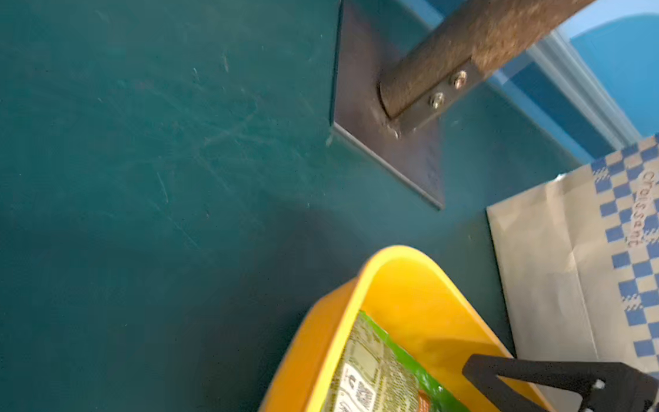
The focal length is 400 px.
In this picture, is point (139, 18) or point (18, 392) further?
point (139, 18)

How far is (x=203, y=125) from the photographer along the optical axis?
22.9 centimetres

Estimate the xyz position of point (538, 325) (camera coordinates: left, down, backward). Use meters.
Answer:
(-0.194, 0.105, -0.366)

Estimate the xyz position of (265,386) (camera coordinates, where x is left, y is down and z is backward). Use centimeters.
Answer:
(3.4, 8.8, -19.2)

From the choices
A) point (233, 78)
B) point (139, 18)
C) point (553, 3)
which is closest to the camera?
point (139, 18)

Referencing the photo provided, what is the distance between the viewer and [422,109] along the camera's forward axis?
33.8 centimetres

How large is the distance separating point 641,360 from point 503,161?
25.3cm

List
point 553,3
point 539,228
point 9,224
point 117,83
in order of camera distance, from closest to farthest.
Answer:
point 9,224 < point 117,83 < point 553,3 < point 539,228

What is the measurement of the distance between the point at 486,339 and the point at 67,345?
215 millimetres

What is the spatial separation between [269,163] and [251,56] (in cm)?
7.0

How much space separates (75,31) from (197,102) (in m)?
0.062

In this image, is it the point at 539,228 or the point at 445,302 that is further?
the point at 539,228

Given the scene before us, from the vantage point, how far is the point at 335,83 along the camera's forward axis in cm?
32.2

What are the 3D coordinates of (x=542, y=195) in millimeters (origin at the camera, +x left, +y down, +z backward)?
(-201, -5, -396)

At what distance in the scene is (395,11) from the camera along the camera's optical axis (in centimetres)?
43.4

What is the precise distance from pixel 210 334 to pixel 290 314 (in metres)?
0.050

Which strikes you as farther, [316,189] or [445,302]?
[316,189]

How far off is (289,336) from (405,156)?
19.5 cm

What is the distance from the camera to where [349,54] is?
34.6cm

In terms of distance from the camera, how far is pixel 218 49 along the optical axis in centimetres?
25.7

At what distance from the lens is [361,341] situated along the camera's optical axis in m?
0.205

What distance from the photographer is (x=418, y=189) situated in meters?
0.351

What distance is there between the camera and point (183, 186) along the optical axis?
0.675ft
